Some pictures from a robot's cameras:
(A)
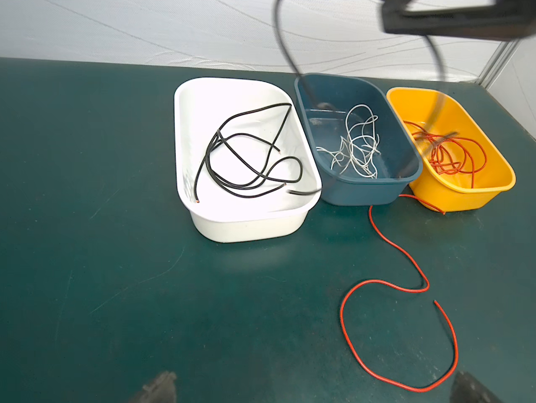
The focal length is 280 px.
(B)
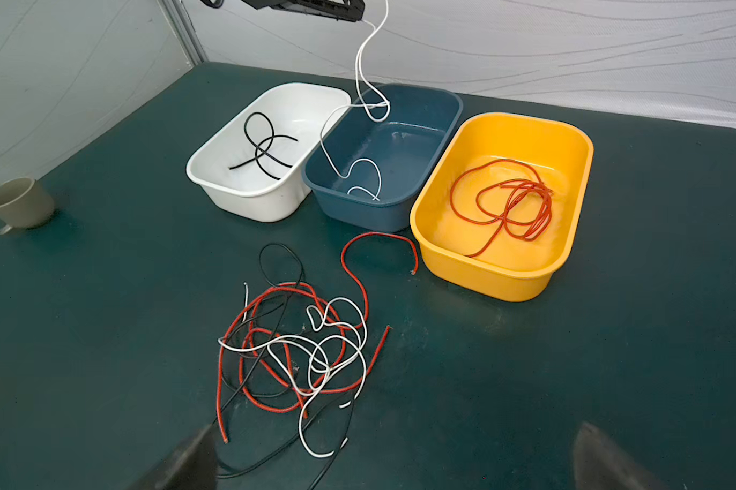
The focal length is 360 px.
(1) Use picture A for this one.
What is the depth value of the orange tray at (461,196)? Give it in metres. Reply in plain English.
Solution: Depth: 0.415 m.
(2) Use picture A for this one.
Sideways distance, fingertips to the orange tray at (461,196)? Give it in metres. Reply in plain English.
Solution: 0.228 m to the right, more or less.
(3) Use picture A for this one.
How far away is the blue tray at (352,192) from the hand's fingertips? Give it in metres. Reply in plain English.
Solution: 0.312 m from the fingertips.
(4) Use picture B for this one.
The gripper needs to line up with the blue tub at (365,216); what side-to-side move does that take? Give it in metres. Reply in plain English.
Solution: 0.031 m to the left, roughly.
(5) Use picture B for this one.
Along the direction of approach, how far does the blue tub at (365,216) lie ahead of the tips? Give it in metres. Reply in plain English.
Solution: About 0.340 m.
